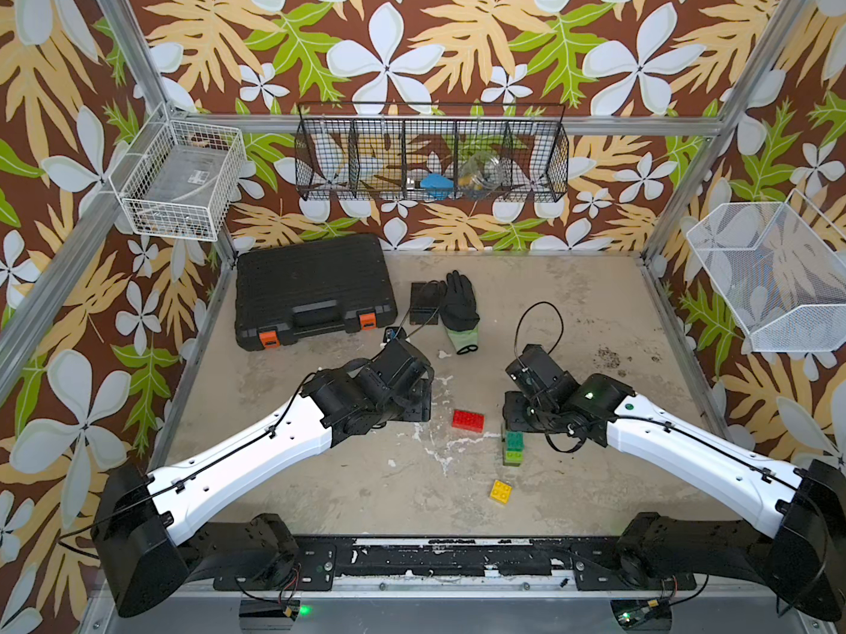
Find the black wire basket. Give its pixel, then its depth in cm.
(364, 150), 98.7 cm
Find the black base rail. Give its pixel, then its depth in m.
(580, 568), 0.752 m
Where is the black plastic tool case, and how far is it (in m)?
(319, 286), 1.066 m
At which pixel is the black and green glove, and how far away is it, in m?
(459, 316), 1.079 m
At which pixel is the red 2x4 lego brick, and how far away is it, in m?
(476, 422), 0.897 m
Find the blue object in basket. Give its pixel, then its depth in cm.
(440, 187), 95.4 cm
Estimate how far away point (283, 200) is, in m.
1.132
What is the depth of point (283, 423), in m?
0.488
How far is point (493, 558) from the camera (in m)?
0.768
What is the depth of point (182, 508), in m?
0.412
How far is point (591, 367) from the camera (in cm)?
101.1
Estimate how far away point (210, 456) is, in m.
0.449
